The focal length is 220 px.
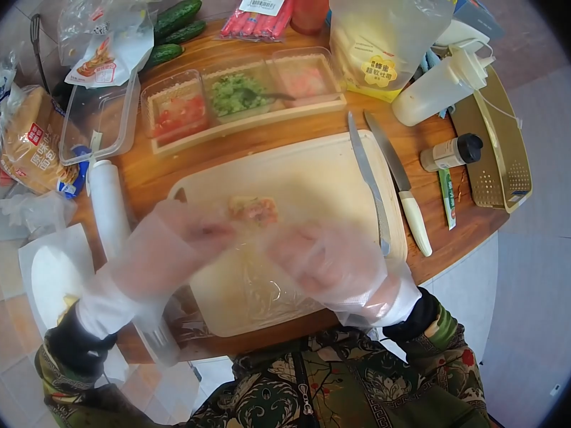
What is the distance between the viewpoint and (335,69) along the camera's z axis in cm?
28.0

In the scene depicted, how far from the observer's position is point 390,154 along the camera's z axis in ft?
1.06

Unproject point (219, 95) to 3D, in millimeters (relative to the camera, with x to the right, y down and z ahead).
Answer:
(-90, -165, 263)

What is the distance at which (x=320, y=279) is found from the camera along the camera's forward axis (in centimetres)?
17.4

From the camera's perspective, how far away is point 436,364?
7.08 inches

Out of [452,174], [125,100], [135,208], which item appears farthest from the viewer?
[452,174]

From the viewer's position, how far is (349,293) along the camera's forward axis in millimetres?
181

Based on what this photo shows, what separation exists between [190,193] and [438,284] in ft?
4.89

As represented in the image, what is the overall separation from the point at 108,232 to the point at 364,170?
1.240ft

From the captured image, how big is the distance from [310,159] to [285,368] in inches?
11.00

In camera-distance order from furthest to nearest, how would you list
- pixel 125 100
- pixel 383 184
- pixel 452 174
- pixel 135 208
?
pixel 452 174 → pixel 383 184 → pixel 135 208 → pixel 125 100

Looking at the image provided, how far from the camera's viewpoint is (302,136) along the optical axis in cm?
30.4

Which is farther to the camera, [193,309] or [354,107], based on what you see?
[354,107]

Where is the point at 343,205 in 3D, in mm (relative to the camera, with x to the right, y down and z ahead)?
(82, -12, 303)

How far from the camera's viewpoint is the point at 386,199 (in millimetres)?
313

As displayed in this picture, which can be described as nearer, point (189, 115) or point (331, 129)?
point (189, 115)

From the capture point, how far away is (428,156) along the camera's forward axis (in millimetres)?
307

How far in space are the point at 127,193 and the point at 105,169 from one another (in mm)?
53

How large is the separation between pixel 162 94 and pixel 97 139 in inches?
5.75

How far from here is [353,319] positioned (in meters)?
0.22

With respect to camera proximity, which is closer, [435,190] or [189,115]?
[189,115]

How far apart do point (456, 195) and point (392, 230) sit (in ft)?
0.64

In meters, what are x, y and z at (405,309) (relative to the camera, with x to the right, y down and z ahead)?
(0.129, 0.099, 0.192)
